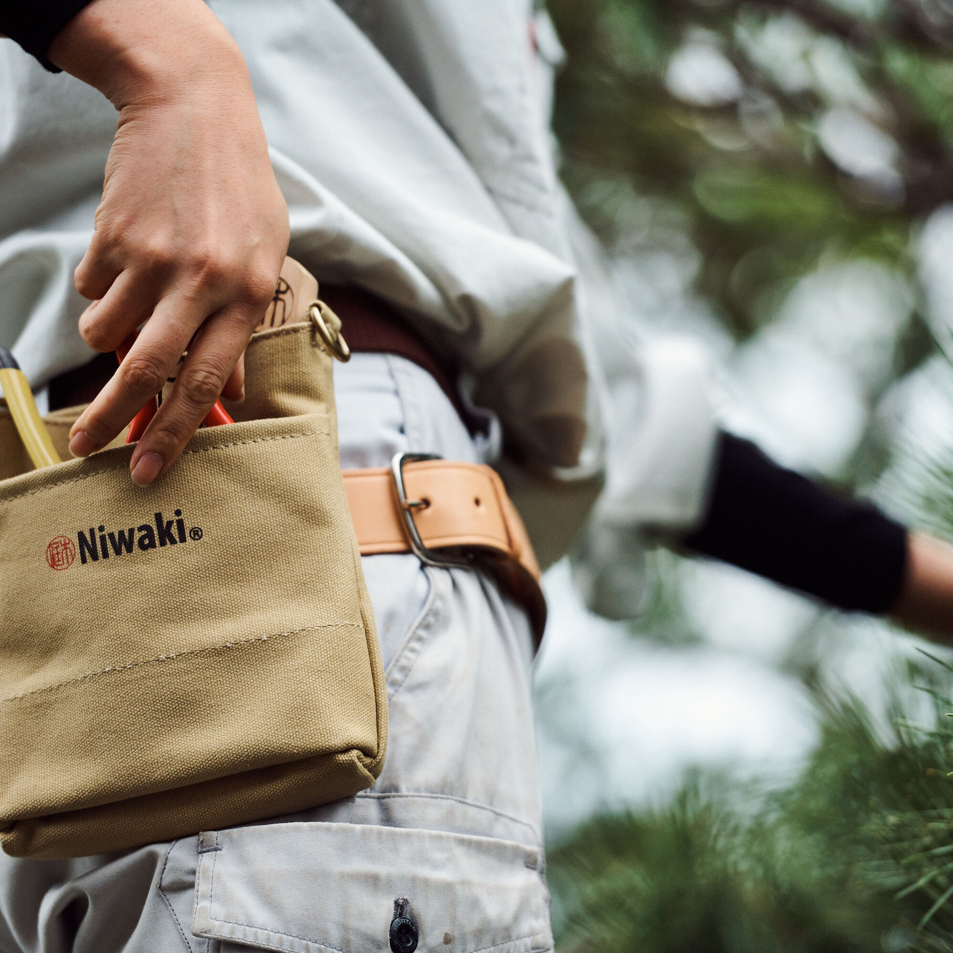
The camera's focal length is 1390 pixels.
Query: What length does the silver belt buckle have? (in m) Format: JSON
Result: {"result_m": 0.053}
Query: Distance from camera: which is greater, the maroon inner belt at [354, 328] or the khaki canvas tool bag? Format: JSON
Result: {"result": "maroon inner belt"}
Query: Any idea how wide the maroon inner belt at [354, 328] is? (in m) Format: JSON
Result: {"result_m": 0.032}
